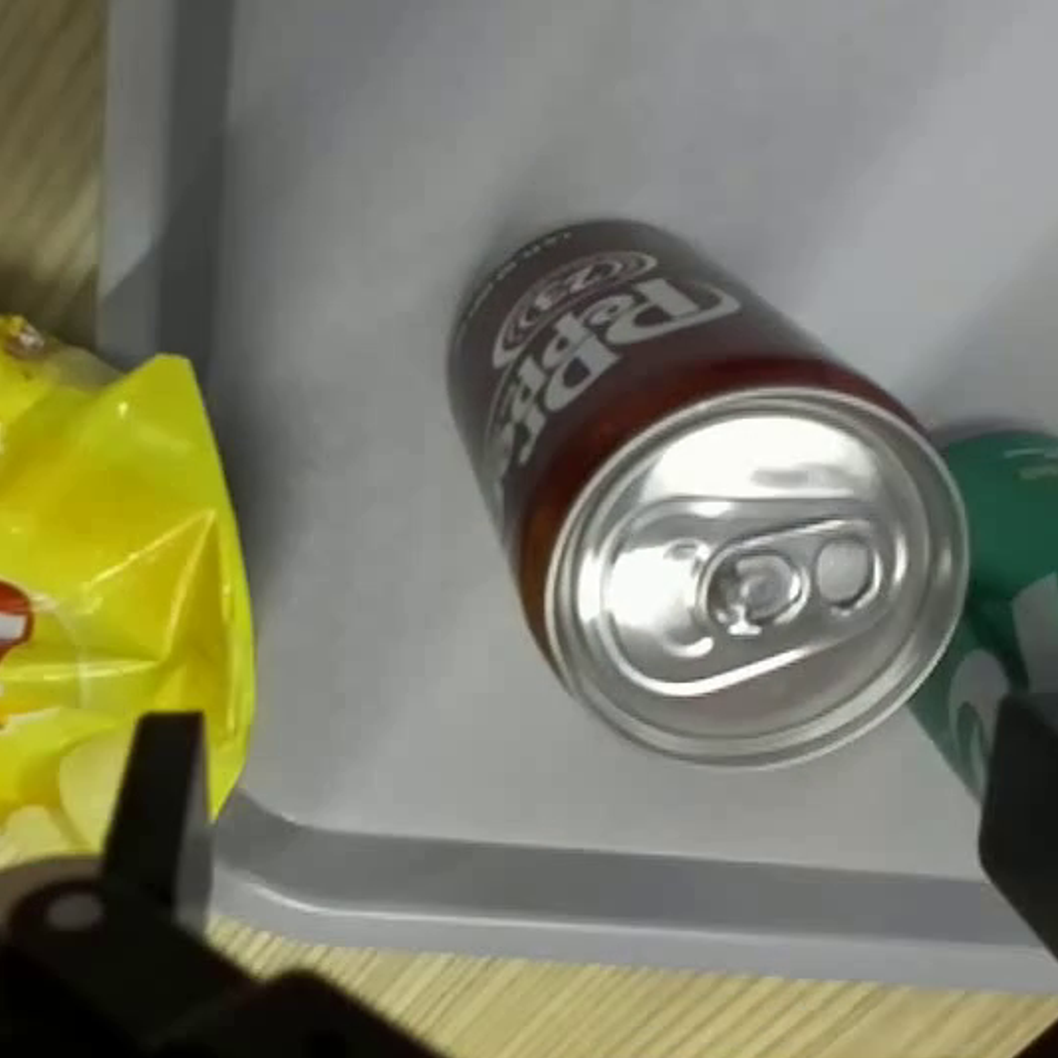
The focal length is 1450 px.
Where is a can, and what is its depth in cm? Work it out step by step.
Location: (715, 481)
Edges: (556, 674), (808, 338)
Size in pixels = √((808 - 556)² + (674 - 338)²) = 420 px
True size ≈ 5.4 cm
Depth = focal length × true size / size in pixels = 1450 × 5.4 / 420 = 18.6 cm
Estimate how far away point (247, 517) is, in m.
0.29
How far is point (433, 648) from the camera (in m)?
0.30
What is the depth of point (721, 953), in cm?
32.2
